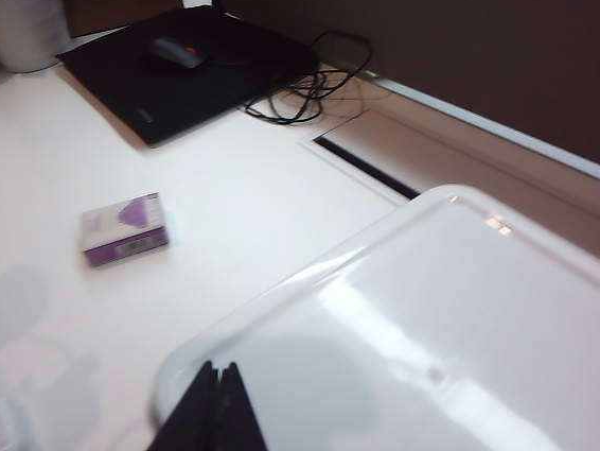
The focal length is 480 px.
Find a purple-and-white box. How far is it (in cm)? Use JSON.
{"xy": [125, 228], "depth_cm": 44.8}
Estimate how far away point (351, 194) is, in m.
0.49
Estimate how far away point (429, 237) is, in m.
0.22
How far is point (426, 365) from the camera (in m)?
0.17
